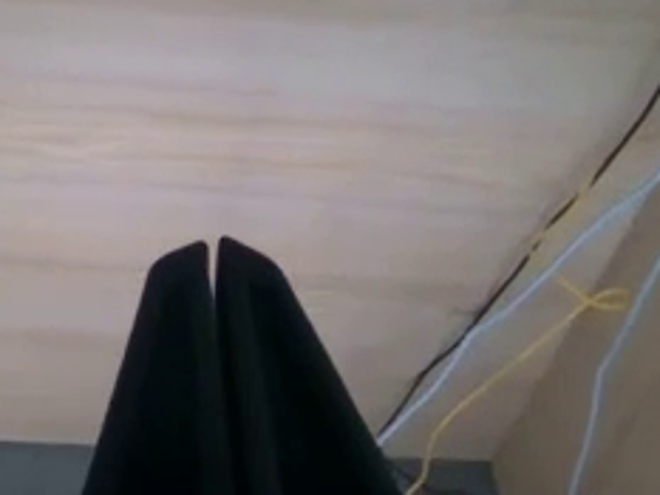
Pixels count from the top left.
Operator: Estimate how far from the lens pixel (279, 69) is. Measure in centimeters.
Robot: It's about 82.2 cm away.
Operator: Need depth of pixel (627, 49) from the camera. Measure in centimeters.
Robot: Around 86.9 cm.
Operator: Pixel (69, 80) or pixel (18, 332), farther from camera?
Robot: It would be pixel (18, 332).
Operator: From where this photo was taken, how far away is pixel (494, 343) in centimeters?
Robot: The depth is 109.9 cm.
Operator: Camera distance of pixel (12, 369) in centimeters?
Robot: I'd say 100.8 cm.
